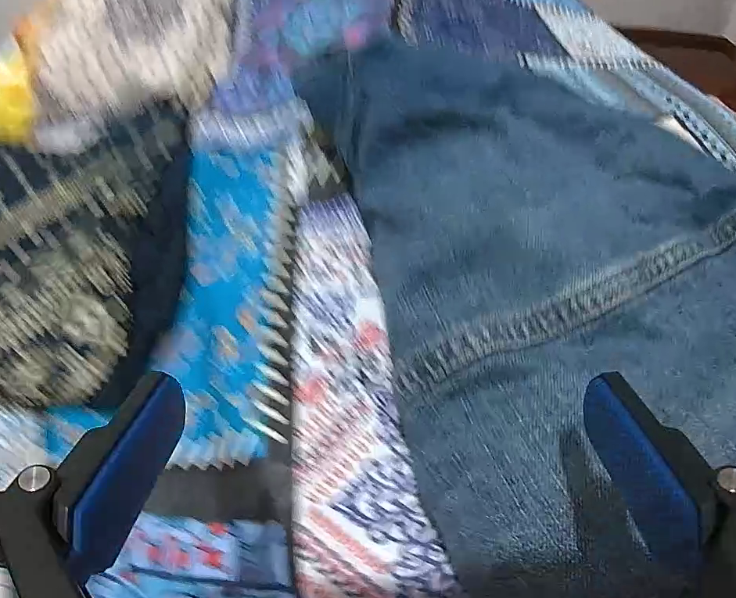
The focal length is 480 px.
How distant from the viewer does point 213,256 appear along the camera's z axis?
0.270 metres

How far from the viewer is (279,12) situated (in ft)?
1.465

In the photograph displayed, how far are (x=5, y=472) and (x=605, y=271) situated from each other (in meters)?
0.347

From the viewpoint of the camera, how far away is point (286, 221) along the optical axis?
0.874 feet

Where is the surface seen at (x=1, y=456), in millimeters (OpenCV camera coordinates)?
(-233, 109, 229)

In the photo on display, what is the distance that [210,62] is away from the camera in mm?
450

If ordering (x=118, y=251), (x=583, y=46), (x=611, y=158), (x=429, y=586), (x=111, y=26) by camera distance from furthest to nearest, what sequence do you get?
1. (x=583, y=46)
2. (x=111, y=26)
3. (x=118, y=251)
4. (x=611, y=158)
5. (x=429, y=586)

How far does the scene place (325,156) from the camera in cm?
27.6

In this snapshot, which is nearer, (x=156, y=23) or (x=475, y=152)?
(x=475, y=152)

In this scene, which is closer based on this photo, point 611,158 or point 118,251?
point 611,158

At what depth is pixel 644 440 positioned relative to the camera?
0.079 metres

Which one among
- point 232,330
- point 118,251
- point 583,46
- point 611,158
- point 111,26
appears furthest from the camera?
point 583,46

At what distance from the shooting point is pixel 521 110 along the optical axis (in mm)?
190

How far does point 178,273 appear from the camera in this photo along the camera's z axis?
0.888ft

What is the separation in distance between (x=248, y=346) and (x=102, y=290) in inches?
4.58

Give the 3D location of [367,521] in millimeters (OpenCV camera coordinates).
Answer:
(-1, 89, 177)

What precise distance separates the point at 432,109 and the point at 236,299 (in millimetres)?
140

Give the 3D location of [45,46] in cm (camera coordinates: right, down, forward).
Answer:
(-35.0, -25.5, 37.3)

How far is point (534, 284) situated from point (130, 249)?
243 millimetres

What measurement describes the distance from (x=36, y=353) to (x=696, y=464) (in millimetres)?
319

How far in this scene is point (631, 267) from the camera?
0.554ft

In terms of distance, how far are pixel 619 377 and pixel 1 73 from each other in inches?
24.21
